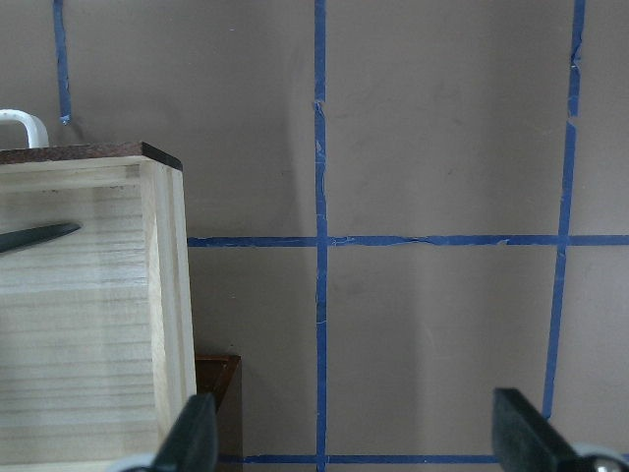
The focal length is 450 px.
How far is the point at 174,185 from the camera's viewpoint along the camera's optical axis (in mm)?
337

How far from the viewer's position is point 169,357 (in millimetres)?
307

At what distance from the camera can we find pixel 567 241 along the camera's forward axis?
1.473ft

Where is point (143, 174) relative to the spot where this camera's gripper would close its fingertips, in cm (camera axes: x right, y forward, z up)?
(-12.6, 13.7, 9.8)

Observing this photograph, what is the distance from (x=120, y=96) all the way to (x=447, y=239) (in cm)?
34.4

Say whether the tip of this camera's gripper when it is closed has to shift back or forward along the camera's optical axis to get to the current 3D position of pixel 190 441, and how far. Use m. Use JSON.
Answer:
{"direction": "back", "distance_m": 0.042}

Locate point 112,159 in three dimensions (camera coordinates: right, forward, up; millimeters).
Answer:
(-131, 286, 46)

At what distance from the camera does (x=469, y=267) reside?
454mm

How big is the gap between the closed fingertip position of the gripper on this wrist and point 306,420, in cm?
35.2

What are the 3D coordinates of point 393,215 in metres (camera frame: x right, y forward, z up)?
(0.072, 0.447, 0.017)

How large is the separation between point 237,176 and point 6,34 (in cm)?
25.2

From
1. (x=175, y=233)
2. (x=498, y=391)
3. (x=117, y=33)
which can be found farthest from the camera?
(x=117, y=33)

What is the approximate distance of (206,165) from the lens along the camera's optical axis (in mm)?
441

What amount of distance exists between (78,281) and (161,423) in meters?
0.128

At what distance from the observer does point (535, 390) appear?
1.557ft

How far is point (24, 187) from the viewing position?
0.333m

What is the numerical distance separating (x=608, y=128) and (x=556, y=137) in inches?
1.97

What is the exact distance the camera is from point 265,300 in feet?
1.516

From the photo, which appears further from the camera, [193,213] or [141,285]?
[193,213]

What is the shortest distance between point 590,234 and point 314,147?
0.933ft

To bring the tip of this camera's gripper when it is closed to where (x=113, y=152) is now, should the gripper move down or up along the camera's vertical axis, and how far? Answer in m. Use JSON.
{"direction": "up", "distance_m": 0.109}

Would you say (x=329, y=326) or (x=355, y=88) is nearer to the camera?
(x=355, y=88)

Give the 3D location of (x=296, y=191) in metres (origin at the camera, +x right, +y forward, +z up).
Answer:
(-0.024, 0.444, 0.041)

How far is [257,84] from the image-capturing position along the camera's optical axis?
428 millimetres

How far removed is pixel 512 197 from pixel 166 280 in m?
0.328

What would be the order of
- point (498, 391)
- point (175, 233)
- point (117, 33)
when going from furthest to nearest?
point (117, 33) > point (175, 233) > point (498, 391)

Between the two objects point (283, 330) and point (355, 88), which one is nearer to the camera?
point (355, 88)
